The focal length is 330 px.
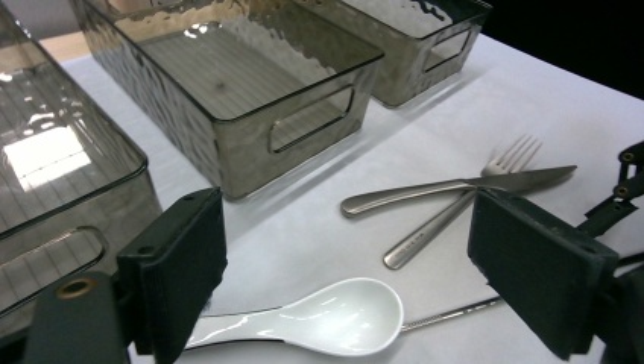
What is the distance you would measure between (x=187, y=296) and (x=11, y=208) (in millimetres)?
222

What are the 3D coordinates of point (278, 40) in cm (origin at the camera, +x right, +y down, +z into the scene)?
(-4.5, -14.9, 34.5)

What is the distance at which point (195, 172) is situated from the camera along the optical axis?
256 mm

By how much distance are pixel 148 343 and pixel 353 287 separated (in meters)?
0.15

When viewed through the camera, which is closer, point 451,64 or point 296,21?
point 296,21

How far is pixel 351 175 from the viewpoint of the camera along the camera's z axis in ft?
0.90

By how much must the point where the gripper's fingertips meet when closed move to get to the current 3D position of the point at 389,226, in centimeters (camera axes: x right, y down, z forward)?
(4.1, 2.6, 13.1)

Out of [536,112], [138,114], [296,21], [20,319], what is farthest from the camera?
[536,112]

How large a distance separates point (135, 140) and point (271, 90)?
0.439 ft

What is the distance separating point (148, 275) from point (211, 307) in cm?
14.5

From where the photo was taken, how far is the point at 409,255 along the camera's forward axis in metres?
0.23

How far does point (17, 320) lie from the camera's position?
0.500ft

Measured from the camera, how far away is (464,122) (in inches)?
13.56

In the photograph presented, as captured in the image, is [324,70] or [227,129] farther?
[324,70]

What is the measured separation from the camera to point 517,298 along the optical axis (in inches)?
3.10

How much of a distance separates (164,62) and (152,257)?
342mm

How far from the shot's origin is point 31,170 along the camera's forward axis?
23.5 cm

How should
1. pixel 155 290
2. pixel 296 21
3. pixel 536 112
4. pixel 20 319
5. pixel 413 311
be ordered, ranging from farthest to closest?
1. pixel 536 112
2. pixel 296 21
3. pixel 413 311
4. pixel 20 319
5. pixel 155 290

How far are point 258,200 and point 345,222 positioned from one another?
0.217 feet

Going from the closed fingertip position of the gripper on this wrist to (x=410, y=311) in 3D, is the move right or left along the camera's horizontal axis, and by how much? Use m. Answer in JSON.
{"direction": "right", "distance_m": 0.046}

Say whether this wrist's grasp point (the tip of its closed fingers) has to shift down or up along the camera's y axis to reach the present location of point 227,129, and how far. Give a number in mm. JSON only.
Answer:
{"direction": "up", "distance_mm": 37}

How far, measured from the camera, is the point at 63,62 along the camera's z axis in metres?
0.33

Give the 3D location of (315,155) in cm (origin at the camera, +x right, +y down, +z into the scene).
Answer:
(-0.6, -2.3, 28.4)

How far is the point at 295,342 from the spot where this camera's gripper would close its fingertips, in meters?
0.11

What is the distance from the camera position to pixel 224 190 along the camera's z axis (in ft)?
0.77

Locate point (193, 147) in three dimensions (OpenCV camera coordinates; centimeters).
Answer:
(-9.2, -2.5, 23.7)

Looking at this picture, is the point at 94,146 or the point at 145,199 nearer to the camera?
the point at 145,199
